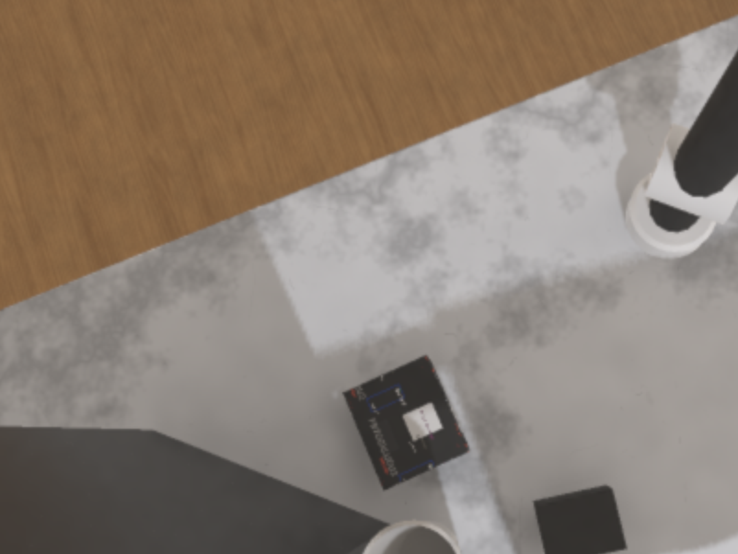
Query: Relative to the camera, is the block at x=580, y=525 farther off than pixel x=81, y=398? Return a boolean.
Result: false
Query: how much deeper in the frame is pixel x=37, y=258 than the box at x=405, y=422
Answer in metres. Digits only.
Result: 1.002
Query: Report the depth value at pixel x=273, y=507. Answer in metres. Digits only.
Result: 0.576
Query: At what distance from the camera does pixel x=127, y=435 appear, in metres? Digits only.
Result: 0.657
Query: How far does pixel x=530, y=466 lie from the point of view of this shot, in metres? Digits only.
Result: 0.670
